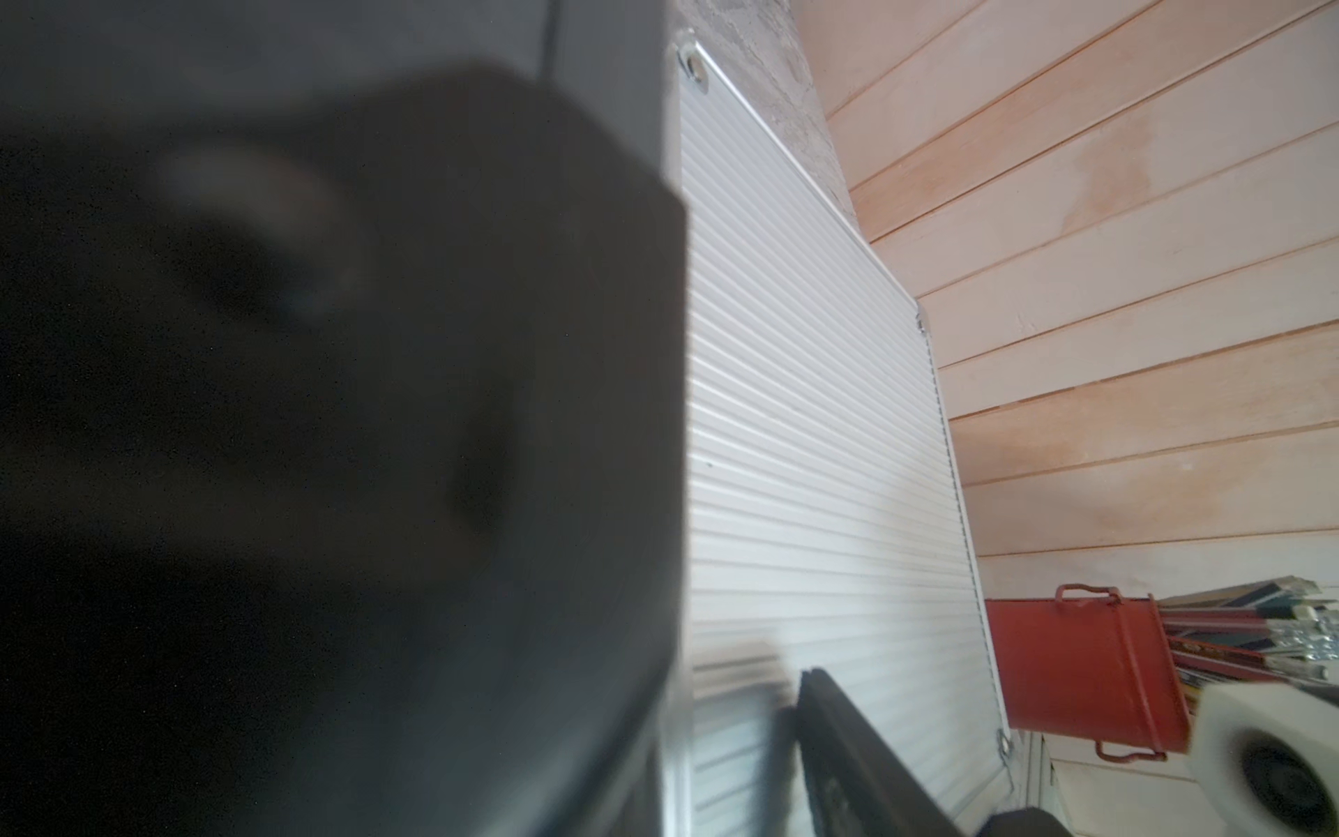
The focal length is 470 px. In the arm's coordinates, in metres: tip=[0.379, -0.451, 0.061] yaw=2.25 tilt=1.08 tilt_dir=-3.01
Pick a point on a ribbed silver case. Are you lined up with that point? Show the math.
Ribbed silver case: at (796, 434)
Spot straight below the gripper: (657, 694)
Error right in the picture ≈ 0.028 m
Error up in the picture ≈ 0.054 m
Picture right, in the arm's axes = (cos(yaw), sin(yaw)) = (cos(2.25), sin(2.25)) = (-0.628, 0.778)
Picture up, in the arm's axes = (-sin(yaw), cos(yaw)) = (-0.778, -0.628)
Move = error right · picture right + error up · picture up = 0.028 · (-0.628, 0.778) + 0.054 · (-0.778, -0.628) = (-0.060, -0.012) m
Target = tip + move = (0.379, -0.451) + (-0.060, -0.012) = (0.319, -0.463) m
Length of the move = √((-0.060)² + (-0.012)²) = 0.061 m
Lined up (within 0.02 m)? 0.061 ≥ 0.02, so no
